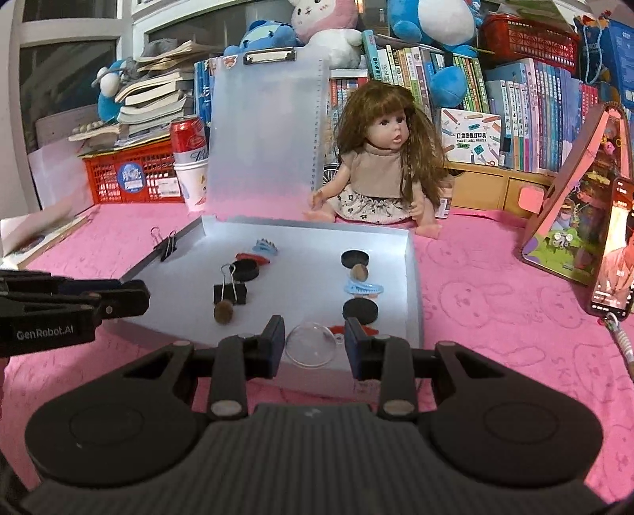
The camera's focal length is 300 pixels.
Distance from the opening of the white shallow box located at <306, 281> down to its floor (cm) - 2.9 cm
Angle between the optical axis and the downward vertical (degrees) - 59 degrees
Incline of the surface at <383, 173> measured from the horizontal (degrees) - 84 degrees
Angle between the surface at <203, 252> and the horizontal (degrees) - 1 degree
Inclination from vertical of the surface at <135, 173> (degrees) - 2 degrees
